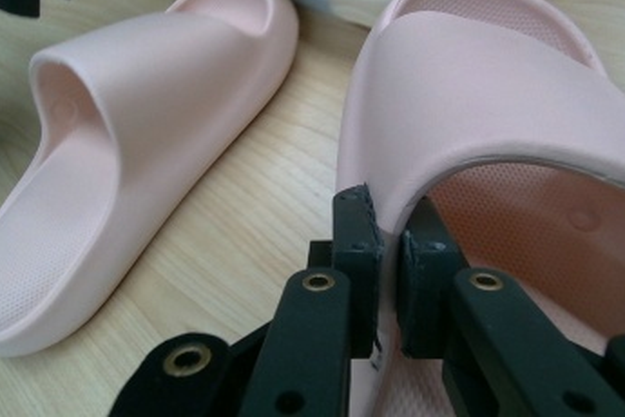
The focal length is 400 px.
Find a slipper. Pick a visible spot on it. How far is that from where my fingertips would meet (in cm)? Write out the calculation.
Where the fingertips would meet: pixel (378, 222), depth: about 11.2 cm
Slipper: pixel (154, 87), depth: about 19.8 cm
Forward = object depth - fingertip depth = 19.8 - 11.2 = 8.6 cm
Right of the fingertips: about -10.6 cm
Down from the fingertips: about -6.3 cm
Straight-line distance = sqrt(forward^2 + right^2 + down^2) = sqrt(8.6^2 + (-10.6)^2 + (-6.3)^2) = 15.0 cm
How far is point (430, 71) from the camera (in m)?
0.116
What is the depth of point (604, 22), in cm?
21.5
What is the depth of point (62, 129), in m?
0.235
